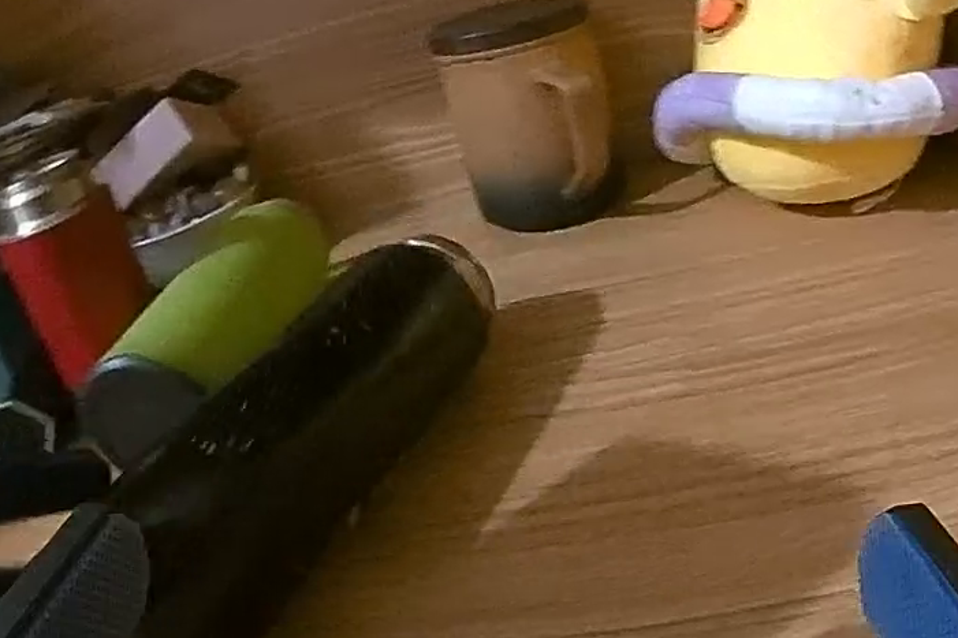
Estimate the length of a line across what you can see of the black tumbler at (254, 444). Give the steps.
Actual size ~ 5.4 cm
Edges: (202, 404), (348, 517)
Size in the image = sqrt((348 - 202)**2 + (517 - 404)**2) = 185 px
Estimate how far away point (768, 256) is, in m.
0.380
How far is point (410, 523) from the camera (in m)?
0.274
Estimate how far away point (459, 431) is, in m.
0.317
